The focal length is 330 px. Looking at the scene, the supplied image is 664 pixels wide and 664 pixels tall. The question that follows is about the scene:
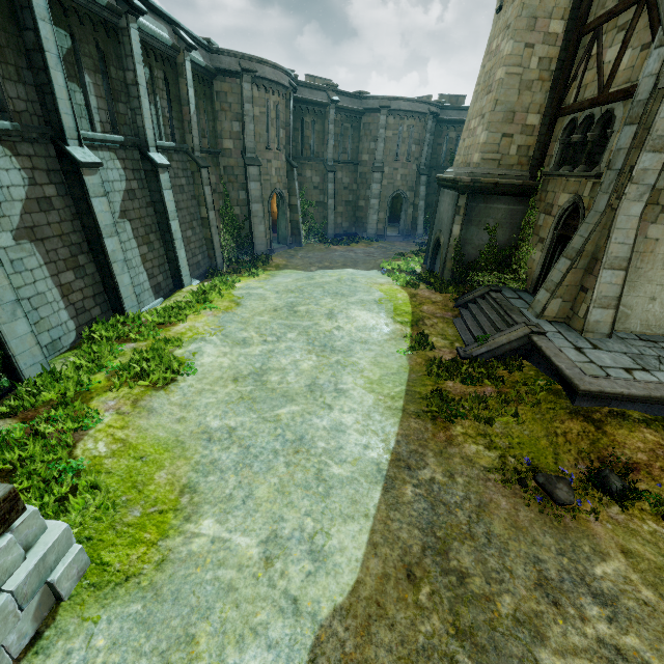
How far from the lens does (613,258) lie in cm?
938

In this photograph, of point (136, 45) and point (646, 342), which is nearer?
point (646, 342)

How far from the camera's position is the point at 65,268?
9312 mm

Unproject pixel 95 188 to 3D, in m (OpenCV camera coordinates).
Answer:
(-6.85, -4.17, 9.64)

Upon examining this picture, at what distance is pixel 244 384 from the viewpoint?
8.83 m

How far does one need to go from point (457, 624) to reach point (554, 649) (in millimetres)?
1212

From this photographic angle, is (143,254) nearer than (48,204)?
No

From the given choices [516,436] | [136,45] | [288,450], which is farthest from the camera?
[136,45]

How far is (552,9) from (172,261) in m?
17.1

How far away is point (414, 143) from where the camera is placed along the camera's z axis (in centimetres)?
2700

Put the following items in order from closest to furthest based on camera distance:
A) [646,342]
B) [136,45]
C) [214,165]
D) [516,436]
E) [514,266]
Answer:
[516,436], [646,342], [136,45], [514,266], [214,165]

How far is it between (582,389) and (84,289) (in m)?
13.6

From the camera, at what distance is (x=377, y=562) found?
16.5 ft

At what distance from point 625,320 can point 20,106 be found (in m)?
17.5

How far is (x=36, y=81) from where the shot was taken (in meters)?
8.29

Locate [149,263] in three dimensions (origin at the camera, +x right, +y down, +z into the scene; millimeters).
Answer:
(-7065, -2677, 12883)

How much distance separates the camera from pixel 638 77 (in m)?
9.02

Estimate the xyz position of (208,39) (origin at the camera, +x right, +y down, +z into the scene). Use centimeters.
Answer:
(-599, -1410, 1603)

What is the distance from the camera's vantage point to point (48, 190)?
8.77 metres

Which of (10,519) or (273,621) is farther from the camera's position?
(273,621)

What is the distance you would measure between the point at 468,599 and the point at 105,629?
478 cm

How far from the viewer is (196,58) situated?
15.0 meters

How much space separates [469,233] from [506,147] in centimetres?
354
